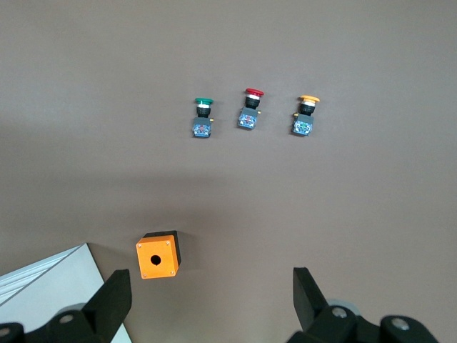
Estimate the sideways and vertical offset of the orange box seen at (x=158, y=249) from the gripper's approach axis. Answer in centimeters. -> left by 13.4; down by 14.4
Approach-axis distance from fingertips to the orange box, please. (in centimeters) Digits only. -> 39.0
